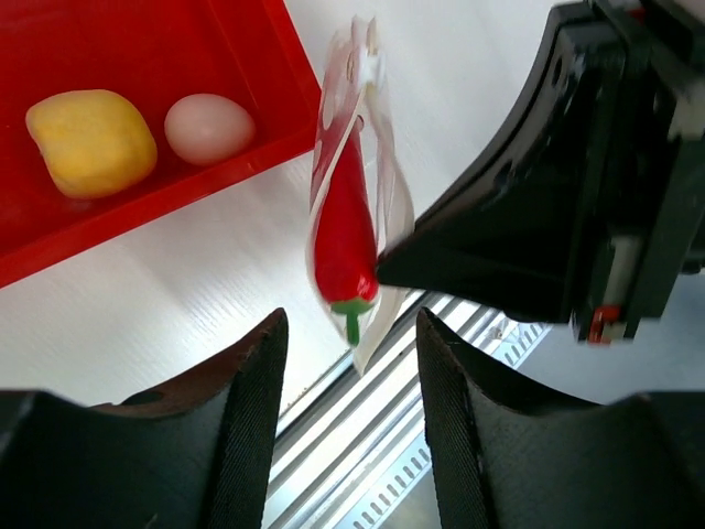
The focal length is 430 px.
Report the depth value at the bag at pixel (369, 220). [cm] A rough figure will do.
Relative to the camera, the bag at pixel (369, 220) sits at a depth of 20 centimeters.
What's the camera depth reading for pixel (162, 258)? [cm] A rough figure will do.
Pixel (162, 258) is at a depth of 31 centimeters.
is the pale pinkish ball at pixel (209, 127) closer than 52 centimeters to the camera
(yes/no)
yes
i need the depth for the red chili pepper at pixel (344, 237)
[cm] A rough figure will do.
Seen from the camera, the red chili pepper at pixel (344, 237) lies at a depth of 20 centimeters.
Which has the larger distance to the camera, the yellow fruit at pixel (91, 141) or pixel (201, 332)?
Between the yellow fruit at pixel (91, 141) and pixel (201, 332), the one lying at greater depth is pixel (201, 332).
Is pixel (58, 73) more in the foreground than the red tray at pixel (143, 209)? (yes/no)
no
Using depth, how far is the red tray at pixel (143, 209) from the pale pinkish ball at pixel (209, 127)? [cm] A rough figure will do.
The red tray at pixel (143, 209) and the pale pinkish ball at pixel (209, 127) sit about 7 centimeters from each other.
